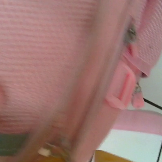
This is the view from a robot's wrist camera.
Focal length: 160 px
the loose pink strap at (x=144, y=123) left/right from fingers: 3.3 inches right
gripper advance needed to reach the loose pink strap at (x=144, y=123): 4.2 inches
